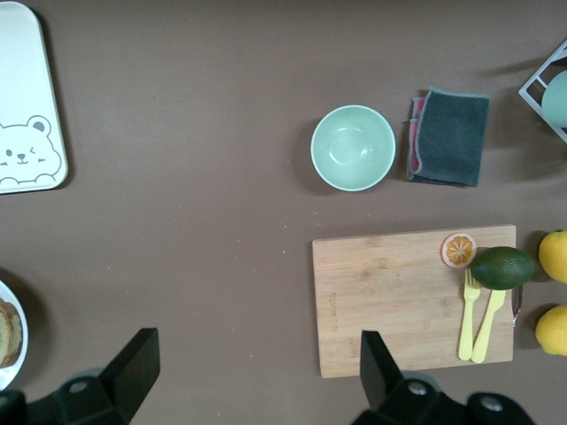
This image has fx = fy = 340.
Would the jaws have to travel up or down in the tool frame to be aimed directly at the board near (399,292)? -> down
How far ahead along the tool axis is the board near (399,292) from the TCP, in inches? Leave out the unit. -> 14.9
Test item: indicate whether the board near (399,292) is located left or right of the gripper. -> right
